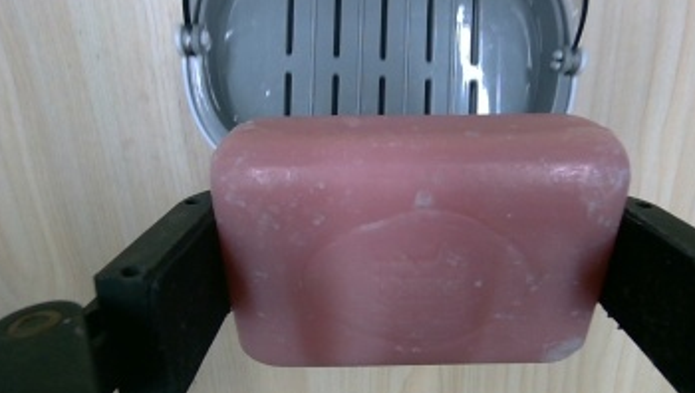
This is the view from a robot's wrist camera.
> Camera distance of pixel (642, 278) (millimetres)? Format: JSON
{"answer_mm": 75}
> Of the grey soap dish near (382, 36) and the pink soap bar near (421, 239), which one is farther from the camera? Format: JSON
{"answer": "grey soap dish"}
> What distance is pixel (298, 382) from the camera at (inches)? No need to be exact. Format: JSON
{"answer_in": 10}
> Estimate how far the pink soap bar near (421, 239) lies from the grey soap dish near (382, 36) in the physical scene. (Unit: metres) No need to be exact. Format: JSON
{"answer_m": 0.10}
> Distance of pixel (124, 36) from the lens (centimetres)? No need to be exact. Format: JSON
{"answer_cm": 18}
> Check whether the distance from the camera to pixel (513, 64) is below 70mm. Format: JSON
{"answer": false}
